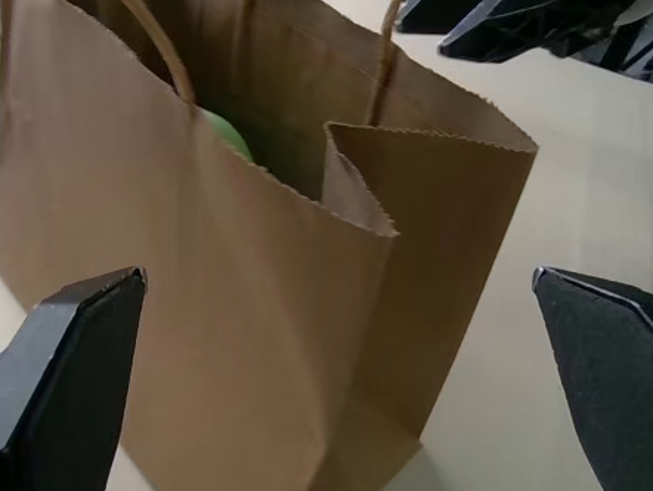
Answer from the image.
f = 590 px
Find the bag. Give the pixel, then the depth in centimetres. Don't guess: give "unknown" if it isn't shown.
(238, 272), 14.7 cm

